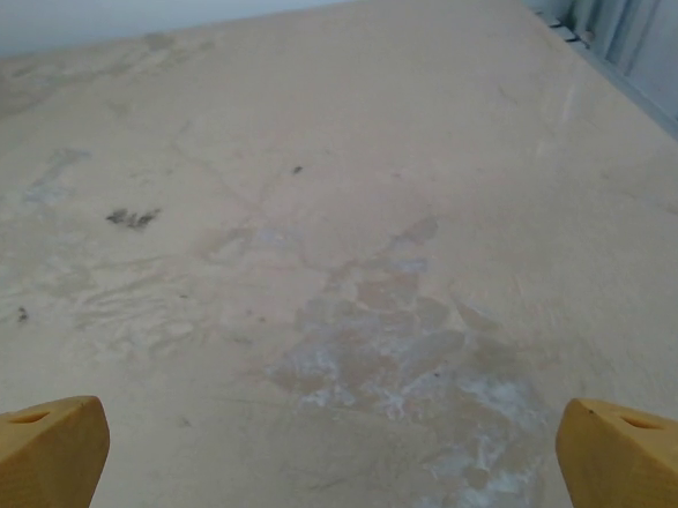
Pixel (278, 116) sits 31.8 cm from the camera.
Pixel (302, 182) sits 26.7 cm from the camera.
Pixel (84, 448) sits 8.6 cm from the camera.
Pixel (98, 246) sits 24.6 cm from the camera.
